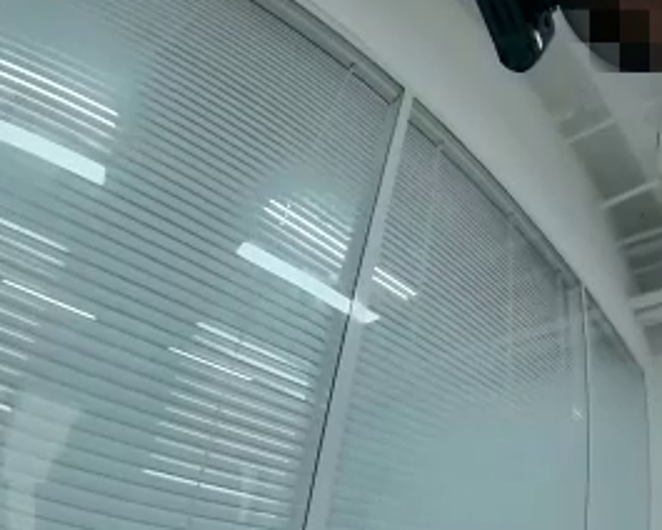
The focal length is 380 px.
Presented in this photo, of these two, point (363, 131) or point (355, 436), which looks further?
point (363, 131)

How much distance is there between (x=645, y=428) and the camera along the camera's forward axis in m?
1.646

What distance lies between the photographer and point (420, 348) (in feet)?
2.595

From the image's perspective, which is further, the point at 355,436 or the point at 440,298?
the point at 440,298

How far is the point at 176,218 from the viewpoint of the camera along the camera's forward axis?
24.36 inches

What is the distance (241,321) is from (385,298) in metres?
0.322

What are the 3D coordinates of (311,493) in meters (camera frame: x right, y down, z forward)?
(-0.038, 0.339, 0.497)

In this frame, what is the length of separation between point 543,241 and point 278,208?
1.155m

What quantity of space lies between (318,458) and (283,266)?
341 mm

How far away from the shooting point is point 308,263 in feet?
2.376

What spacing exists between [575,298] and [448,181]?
847 millimetres

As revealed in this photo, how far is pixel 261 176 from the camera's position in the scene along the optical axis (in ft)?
2.467

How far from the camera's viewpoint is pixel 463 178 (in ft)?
4.002

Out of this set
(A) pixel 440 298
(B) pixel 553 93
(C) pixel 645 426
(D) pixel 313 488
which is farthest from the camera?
(B) pixel 553 93

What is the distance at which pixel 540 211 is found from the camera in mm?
1506

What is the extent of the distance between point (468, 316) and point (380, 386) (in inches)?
14.92

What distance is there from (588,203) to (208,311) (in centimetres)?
235.6

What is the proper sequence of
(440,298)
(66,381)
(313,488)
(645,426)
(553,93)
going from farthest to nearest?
1. (553,93)
2. (645,426)
3. (440,298)
4. (313,488)
5. (66,381)

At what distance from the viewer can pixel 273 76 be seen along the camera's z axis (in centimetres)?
89.7

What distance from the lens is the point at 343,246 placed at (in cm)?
79.3

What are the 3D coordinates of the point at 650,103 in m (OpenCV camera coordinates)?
(1.721, -1.062, 1.790)

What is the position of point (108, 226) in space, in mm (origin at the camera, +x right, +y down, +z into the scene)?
(-328, -73, 553)

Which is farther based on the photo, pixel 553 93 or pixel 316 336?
pixel 553 93
